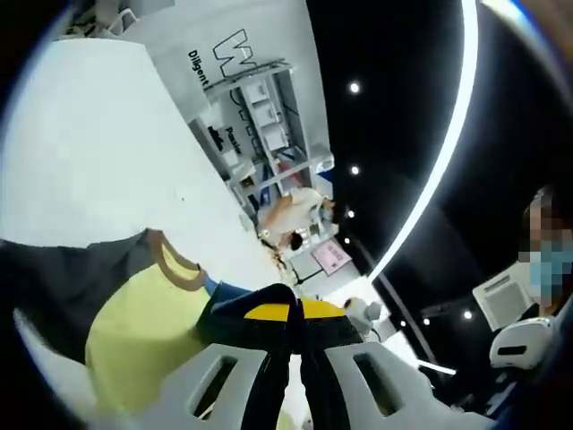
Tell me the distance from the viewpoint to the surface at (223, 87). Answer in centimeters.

Its depth is about 153.8 cm.

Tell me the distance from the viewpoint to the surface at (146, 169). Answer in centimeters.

Its depth is about 27.6 cm.

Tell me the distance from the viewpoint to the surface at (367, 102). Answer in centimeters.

Its depth is about 226.5 cm.

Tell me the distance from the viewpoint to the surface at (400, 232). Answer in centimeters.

Its depth is about 267.8 cm.

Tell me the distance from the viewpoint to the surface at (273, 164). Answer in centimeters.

Its depth is about 252.8 cm.

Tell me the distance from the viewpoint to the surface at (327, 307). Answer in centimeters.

Its depth is about 9.5 cm.

